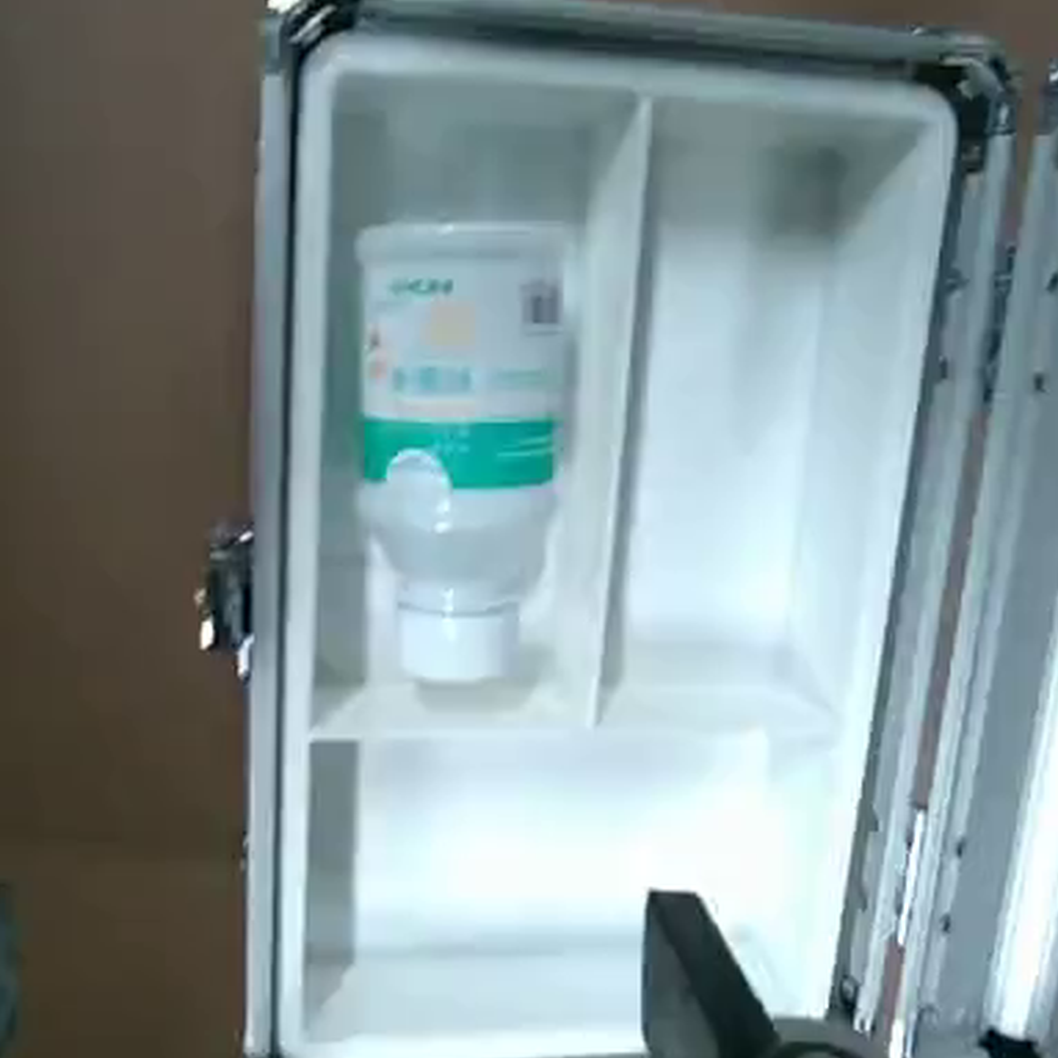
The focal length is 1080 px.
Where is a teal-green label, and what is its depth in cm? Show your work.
Location: (487, 454)
Endpoints: (362, 452), (553, 455)
Apparent size = sqrt((553 - 362)^2 + (455 - 452)^2) = 191 px
Physical size: about 4.0 cm
Distance from the camera = focal length * physical size / apparent size = 1080 * 4.0 / 191 = 22.6 cm
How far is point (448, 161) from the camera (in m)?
0.243
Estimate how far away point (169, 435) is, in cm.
33.3
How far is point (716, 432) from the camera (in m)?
0.273
